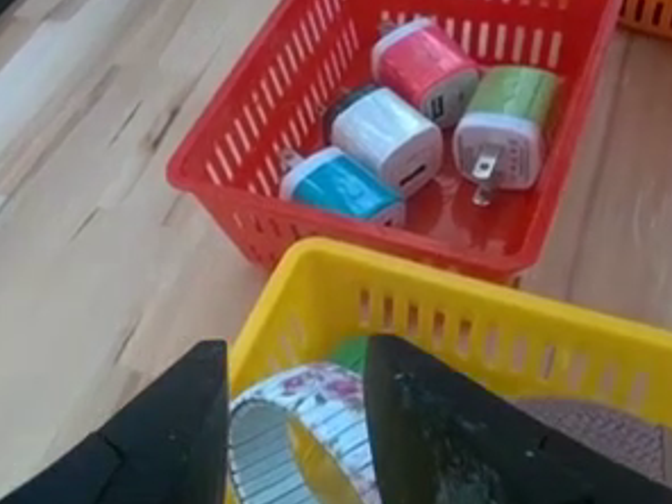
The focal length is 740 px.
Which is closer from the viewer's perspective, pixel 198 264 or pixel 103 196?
pixel 198 264

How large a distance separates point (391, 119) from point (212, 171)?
0.221 feet

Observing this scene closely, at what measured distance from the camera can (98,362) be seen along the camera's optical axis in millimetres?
254

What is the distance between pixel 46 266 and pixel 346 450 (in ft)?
0.60

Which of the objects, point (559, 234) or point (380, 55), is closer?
point (559, 234)

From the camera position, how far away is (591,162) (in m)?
0.28

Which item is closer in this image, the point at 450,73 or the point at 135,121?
the point at 450,73

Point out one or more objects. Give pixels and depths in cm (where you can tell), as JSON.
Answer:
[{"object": "metal-band watch", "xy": [289, 475]}, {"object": "red basket", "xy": [255, 148], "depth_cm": 26.7}]

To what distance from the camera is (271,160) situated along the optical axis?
27.7cm

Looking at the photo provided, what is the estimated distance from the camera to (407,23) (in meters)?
0.32

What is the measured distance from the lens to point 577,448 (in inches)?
2.96

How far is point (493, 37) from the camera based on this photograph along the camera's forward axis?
0.31 metres

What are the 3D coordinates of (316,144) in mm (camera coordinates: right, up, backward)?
(-9, 43, -295)

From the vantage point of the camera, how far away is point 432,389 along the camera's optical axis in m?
0.09

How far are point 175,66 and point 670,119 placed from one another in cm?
21.3

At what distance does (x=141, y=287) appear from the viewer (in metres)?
0.27

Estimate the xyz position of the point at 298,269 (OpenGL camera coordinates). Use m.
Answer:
(-0.011, -0.005, -0.201)

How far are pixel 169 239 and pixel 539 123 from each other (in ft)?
0.46
